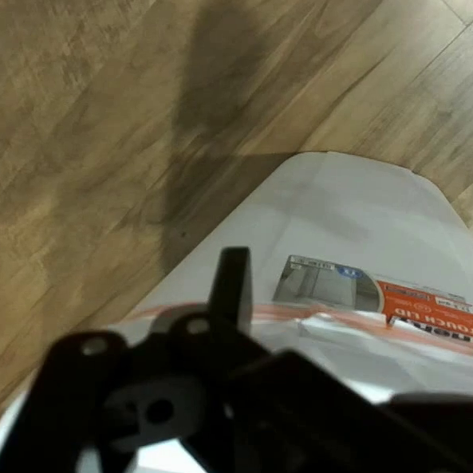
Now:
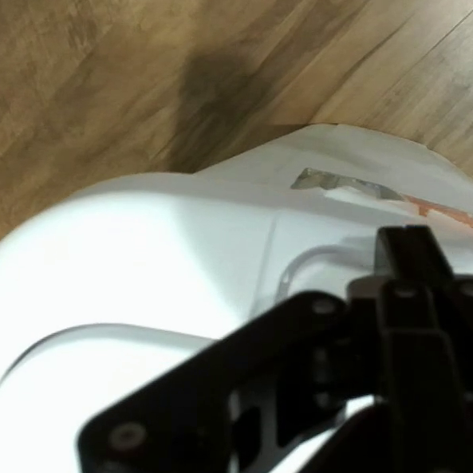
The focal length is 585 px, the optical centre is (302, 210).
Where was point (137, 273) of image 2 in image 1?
hidden
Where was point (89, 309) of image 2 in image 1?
hidden
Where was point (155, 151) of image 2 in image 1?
[151, 181]
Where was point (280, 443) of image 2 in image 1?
on the gripper
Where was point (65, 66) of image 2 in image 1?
[62, 102]
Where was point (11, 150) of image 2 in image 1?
[14, 183]
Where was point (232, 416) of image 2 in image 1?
on the gripper
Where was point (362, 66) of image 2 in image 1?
[348, 96]
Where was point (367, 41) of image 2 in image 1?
[352, 71]
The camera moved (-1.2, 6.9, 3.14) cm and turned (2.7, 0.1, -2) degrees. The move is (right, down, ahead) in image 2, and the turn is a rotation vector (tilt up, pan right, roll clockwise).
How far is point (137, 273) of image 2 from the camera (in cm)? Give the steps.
Match in image 1: hidden, so can't triangulate
Depth by eye ≈ 17.8 cm
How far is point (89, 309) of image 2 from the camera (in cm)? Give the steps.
Match in image 1: hidden, so can't triangulate
Depth by eye ≈ 17.9 cm
